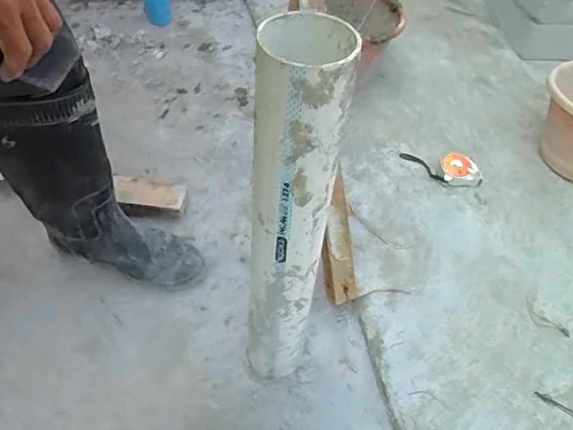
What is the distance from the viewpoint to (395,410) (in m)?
0.649

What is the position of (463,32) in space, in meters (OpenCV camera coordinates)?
(0.513, -0.528, 1.384)

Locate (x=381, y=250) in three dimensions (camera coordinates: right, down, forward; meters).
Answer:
(0.164, 0.061, 0.835)

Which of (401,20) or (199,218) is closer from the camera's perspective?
(199,218)

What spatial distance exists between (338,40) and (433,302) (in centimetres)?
50.6

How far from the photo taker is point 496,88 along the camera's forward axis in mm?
1172

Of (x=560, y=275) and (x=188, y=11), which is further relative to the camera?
(x=188, y=11)

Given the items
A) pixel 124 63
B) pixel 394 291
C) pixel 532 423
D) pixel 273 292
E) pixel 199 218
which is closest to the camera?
pixel 273 292

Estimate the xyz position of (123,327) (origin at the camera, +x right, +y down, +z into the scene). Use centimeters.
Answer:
(-24.1, 16.6, 74.5)

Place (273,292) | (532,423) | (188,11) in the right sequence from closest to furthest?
1. (273,292)
2. (532,423)
3. (188,11)

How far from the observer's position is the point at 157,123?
108.5cm

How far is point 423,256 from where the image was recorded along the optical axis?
82.8 cm

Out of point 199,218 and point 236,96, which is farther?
point 236,96

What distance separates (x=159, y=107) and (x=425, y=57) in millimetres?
700

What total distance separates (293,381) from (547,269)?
1.544 feet

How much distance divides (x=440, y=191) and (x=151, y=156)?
0.582 m

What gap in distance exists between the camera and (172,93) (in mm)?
1125

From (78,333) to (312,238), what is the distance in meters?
0.454

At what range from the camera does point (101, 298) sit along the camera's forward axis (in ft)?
2.543

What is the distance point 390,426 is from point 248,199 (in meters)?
0.467

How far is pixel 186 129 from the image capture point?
3.527 feet

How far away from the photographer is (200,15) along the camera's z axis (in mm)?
1386

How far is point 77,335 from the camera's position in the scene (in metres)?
0.740
